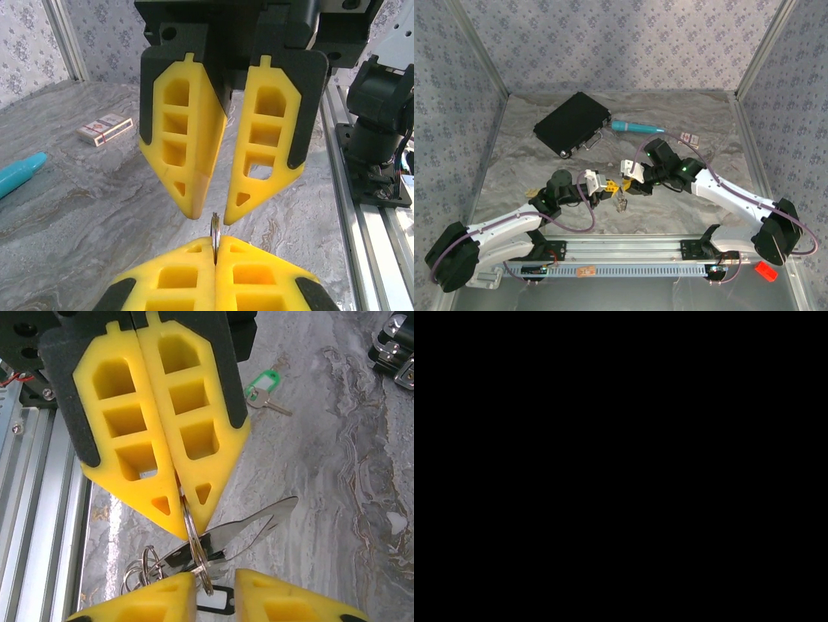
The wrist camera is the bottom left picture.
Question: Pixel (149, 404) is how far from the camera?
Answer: approximately 83 mm

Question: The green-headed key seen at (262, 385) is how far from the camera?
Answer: approximately 339 mm

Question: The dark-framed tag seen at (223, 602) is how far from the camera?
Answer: approximately 242 mm

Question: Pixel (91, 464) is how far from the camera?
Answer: approximately 83 mm

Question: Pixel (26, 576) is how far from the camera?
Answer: approximately 258 mm

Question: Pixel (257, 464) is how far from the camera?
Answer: approximately 297 mm

